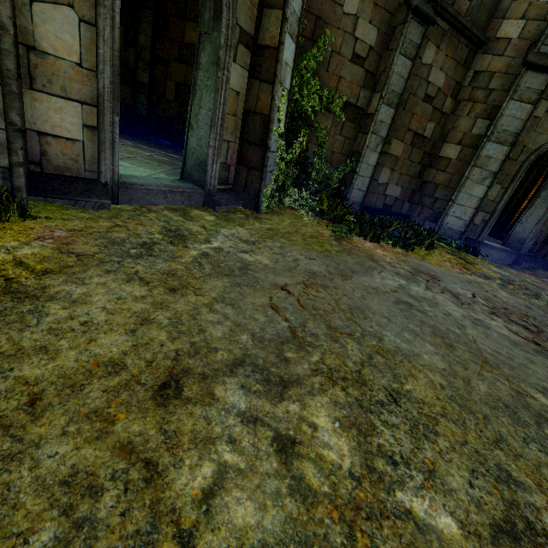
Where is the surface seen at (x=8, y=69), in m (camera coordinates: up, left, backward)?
(2.01, 2.61, -2.70)

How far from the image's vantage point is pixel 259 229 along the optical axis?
5.11 metres

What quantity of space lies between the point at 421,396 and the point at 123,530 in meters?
2.09

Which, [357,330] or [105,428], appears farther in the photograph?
[357,330]

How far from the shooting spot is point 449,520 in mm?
1399

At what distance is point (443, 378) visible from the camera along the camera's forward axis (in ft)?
8.11

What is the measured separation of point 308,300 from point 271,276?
0.58 m

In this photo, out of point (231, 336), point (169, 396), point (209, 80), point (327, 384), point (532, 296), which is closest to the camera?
point (169, 396)

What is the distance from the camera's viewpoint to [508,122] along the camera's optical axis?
27.3ft

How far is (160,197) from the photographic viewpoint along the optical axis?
191 inches

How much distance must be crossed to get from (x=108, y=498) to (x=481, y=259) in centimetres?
986

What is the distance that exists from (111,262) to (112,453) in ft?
6.25

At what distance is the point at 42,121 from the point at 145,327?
342cm

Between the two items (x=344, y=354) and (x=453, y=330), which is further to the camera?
(x=453, y=330)

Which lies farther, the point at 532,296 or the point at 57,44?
the point at 532,296

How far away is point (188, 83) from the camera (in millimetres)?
10297

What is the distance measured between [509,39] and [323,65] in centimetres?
634

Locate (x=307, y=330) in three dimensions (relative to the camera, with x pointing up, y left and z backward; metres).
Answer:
(-0.53, -0.31, -2.54)

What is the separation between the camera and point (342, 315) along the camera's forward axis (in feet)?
9.73

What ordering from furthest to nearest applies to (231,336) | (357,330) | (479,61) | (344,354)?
(479,61), (357,330), (344,354), (231,336)

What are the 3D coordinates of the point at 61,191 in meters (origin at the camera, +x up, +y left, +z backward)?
(1.12, 2.88, -3.71)

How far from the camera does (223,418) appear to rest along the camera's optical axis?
1574 mm

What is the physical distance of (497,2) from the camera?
8258mm
